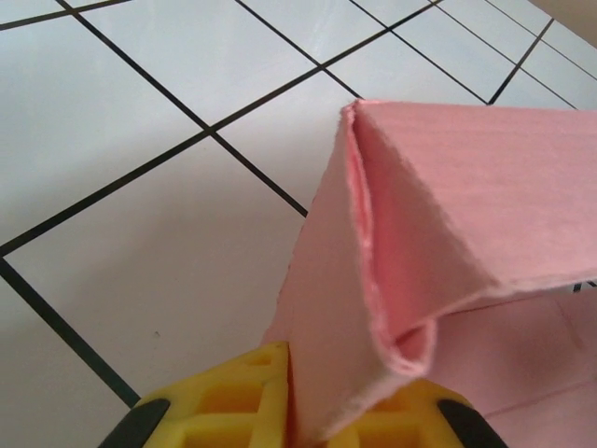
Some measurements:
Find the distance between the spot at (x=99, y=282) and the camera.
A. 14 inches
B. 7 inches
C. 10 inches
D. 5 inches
D
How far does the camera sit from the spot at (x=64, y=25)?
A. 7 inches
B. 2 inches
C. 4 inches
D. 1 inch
A
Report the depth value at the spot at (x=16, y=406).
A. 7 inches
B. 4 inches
B
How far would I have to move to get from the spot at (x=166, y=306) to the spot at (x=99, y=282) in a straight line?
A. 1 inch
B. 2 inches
A
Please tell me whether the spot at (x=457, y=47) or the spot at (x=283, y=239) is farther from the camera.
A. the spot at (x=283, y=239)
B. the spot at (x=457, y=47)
B
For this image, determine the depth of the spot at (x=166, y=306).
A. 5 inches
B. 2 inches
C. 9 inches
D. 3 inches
A
